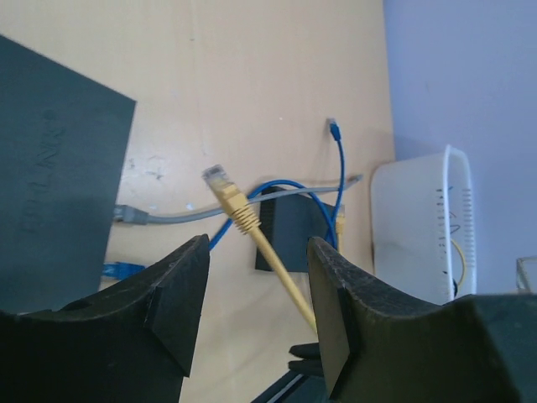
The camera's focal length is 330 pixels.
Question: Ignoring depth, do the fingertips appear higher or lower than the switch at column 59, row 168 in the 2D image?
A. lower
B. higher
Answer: A

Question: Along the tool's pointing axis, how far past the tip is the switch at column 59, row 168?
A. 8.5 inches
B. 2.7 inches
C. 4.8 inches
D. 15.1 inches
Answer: B

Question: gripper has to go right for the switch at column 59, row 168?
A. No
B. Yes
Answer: A

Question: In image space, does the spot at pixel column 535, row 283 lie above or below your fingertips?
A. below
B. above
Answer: A

